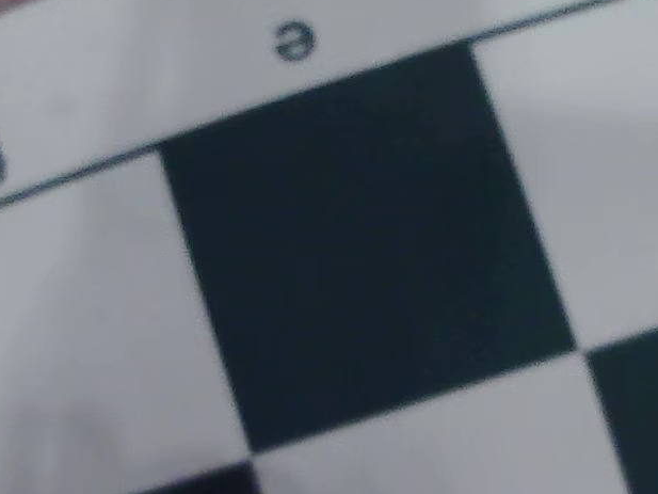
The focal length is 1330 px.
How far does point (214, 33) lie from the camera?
5.88 inches

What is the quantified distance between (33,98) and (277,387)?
45 mm

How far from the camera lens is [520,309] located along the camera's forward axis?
14.0cm

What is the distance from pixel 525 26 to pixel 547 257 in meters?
0.03

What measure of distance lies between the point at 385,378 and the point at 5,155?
2.02 inches

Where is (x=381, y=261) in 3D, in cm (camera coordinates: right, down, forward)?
(0.6, 0.2, 14.3)

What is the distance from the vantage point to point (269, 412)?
142 mm

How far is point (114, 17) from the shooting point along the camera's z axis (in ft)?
0.50

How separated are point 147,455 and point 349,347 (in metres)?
0.03

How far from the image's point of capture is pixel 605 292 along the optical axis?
0.14 metres

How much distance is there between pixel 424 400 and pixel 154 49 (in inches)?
2.00

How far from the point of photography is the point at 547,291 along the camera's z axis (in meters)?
0.14

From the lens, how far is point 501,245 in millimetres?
142

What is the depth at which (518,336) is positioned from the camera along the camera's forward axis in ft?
0.46

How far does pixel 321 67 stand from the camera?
147 mm

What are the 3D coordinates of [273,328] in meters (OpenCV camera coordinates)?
(-0.006, 0.009, 0.143)

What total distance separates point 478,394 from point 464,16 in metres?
0.04

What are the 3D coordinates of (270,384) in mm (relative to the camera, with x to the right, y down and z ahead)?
(-6, 15, 142)
